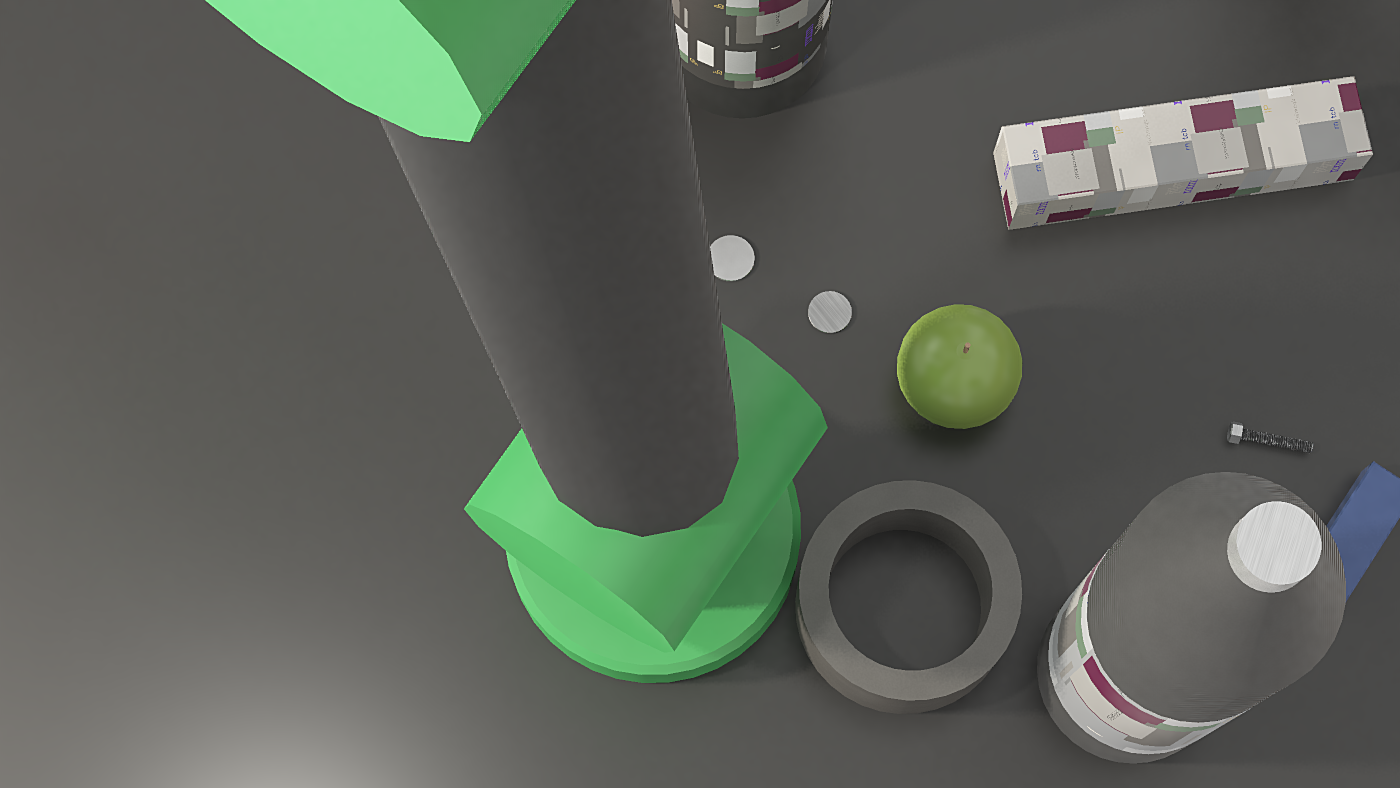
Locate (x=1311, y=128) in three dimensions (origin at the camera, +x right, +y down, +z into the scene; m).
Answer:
(0.301, -0.131, 1.181)

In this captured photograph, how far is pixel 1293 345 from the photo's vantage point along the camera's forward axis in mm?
1192

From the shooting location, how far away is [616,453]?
0.846 metres

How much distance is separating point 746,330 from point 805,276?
0.134 feet

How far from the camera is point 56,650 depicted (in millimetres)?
1154

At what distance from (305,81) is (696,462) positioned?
0.427 meters

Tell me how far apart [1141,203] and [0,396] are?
1.884 ft

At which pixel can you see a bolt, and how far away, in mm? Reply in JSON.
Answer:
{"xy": [1266, 438], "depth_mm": 1173}

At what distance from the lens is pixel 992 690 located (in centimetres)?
114.8

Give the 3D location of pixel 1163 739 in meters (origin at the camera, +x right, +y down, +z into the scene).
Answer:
(0.202, 0.151, 1.047)

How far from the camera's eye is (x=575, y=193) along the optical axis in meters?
0.621

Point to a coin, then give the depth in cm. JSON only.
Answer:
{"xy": [732, 258], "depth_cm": 120.2}

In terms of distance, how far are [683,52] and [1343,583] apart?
42.9cm

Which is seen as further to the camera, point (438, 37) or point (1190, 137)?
point (1190, 137)

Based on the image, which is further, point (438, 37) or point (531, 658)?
point (531, 658)

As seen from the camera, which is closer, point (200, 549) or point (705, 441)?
point (705, 441)

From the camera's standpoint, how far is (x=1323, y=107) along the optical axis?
3.883 feet

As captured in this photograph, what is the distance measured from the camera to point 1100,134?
1180mm

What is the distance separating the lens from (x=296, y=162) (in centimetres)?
121.8
